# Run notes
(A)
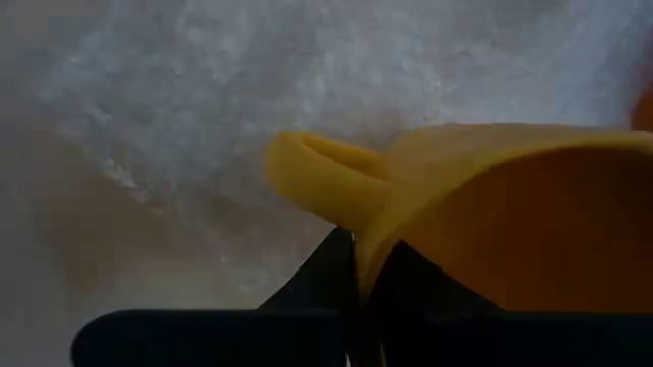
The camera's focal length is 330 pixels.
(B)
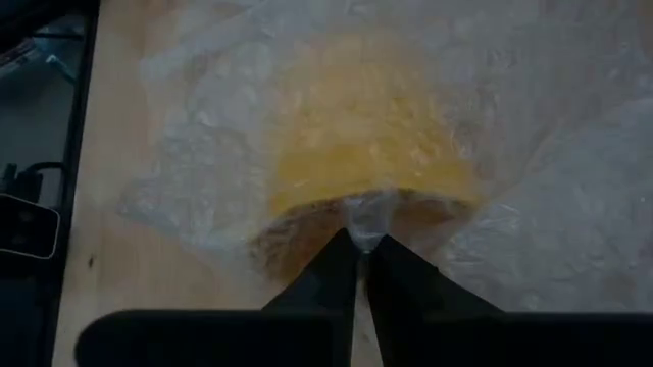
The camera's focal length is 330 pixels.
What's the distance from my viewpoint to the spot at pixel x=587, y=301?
13.2 centimeters
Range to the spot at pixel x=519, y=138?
17.5 centimeters
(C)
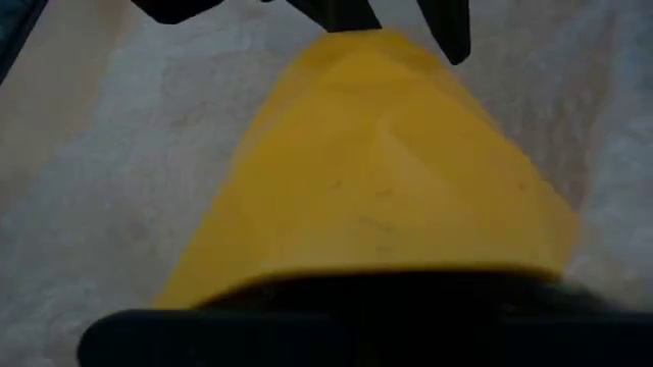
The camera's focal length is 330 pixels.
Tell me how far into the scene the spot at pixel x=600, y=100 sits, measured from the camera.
18.5 centimeters
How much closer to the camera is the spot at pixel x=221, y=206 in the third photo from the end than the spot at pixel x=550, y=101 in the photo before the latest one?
5.3 centimeters
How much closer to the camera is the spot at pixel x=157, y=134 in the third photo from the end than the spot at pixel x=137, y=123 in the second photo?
18.5 centimeters
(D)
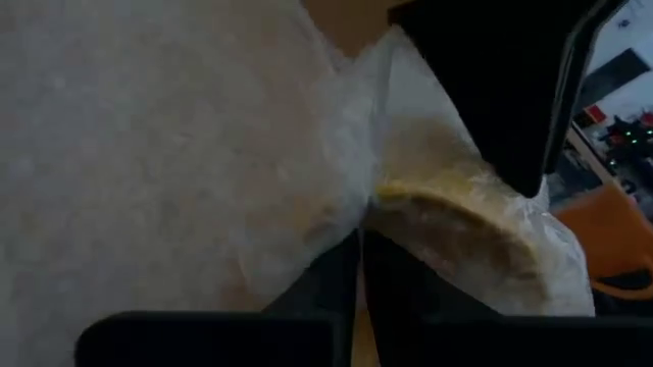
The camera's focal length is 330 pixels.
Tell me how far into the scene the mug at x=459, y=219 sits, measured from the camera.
10.2 centimeters
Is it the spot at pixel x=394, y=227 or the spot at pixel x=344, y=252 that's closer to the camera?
The spot at pixel x=344, y=252
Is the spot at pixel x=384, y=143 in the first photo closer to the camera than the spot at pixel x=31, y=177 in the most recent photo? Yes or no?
No
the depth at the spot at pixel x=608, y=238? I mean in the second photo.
13.7 centimeters
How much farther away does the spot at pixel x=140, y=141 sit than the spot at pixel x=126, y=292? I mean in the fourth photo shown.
3.1 centimeters
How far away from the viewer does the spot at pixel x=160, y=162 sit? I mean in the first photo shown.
11.6 centimeters
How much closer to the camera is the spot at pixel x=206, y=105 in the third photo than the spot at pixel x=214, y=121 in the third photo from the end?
5.1 centimeters
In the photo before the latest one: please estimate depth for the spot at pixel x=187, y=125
20.1 centimeters
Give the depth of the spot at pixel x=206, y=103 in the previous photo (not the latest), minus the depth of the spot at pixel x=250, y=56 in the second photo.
-7.7 centimeters
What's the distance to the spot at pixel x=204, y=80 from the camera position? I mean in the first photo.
12.0 centimeters
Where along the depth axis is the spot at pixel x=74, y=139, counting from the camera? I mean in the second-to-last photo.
20.0 centimeters
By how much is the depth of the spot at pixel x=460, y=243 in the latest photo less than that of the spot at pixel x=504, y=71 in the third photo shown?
10.6 centimeters
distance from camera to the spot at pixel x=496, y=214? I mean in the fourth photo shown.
10.3 centimeters
